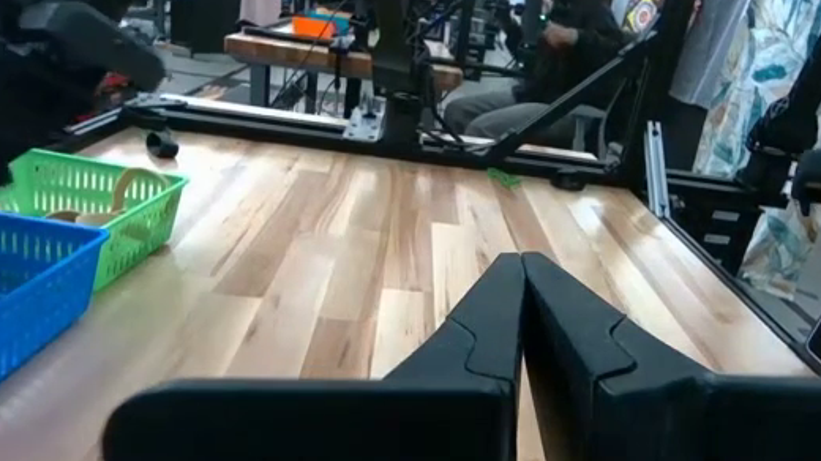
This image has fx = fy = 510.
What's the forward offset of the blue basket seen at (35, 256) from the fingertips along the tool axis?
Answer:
Approx. 19.9 cm
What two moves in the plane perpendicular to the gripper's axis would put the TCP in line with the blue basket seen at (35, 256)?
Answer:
30.1 cm to the left, then 10.0 cm down
